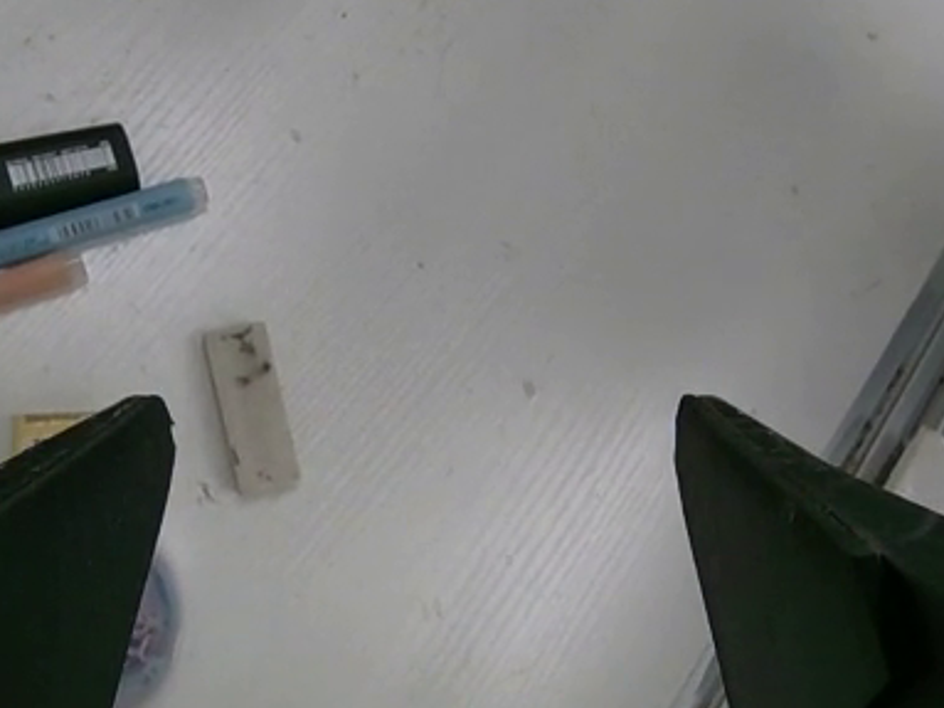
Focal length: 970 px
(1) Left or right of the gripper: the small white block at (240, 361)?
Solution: Left.
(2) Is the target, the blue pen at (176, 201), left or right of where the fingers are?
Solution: Left.
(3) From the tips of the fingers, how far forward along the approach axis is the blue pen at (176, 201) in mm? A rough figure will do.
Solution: About 148 millimetres.
